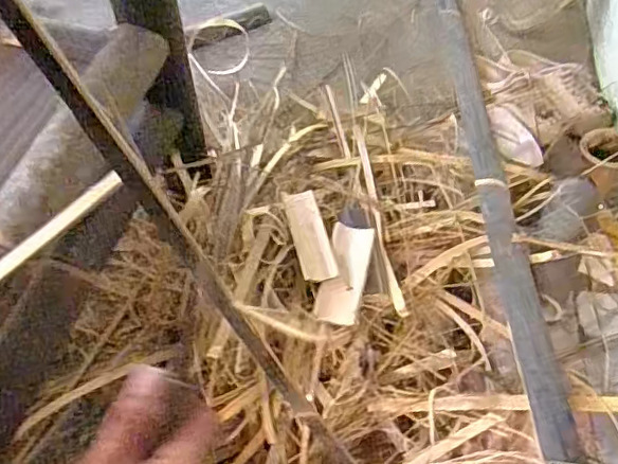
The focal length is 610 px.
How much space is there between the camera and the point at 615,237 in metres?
0.885

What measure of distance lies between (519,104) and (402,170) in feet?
0.931

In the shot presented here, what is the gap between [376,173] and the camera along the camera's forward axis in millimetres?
927

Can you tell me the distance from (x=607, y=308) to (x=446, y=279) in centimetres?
23.2

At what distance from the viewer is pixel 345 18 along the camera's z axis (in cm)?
131.5

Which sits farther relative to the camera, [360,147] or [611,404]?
[360,147]

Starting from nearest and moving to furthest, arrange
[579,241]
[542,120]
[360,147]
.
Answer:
[579,241] → [360,147] → [542,120]

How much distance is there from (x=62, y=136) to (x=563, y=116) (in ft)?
2.782

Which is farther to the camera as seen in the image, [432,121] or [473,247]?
[432,121]

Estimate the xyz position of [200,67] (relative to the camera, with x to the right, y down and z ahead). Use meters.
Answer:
(-0.205, -0.310, 1.142)

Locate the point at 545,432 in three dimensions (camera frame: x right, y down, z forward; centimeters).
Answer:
(25.1, 21.3, 64.2)

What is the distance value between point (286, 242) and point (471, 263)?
0.900ft

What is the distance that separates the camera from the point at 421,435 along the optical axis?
0.730 metres

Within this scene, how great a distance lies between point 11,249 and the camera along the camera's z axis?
54.2 cm

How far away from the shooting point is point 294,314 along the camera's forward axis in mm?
780

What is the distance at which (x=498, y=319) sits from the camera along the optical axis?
0.837 meters

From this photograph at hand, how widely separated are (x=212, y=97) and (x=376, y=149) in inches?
14.45

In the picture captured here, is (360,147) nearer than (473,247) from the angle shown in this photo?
No

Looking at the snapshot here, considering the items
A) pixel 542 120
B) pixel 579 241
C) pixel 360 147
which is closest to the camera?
pixel 579 241

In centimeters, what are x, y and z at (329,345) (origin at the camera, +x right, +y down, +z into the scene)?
(2.7, 14.7, 78.3)

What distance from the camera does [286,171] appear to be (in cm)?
91.9

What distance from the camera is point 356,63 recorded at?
1.199 m

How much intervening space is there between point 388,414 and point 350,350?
0.094 m
